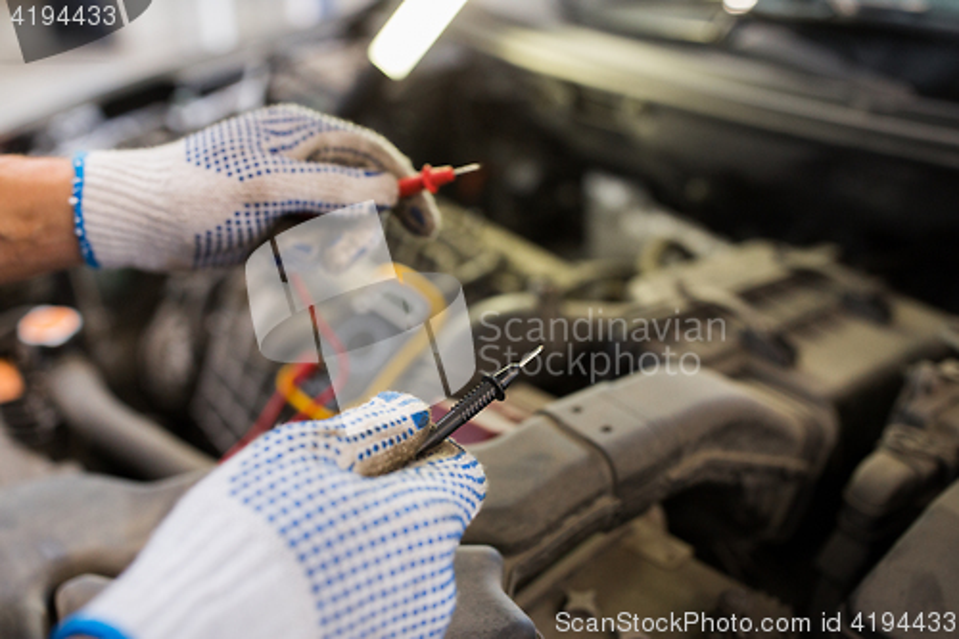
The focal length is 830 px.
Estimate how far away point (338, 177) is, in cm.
45.8
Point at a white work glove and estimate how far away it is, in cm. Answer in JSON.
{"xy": [233, 187], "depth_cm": 45.7}
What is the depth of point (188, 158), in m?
0.465
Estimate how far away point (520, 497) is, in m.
0.430
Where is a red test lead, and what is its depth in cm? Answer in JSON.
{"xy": [432, 179], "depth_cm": 47.1}
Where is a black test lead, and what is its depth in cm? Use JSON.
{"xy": [476, 400], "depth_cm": 36.4}
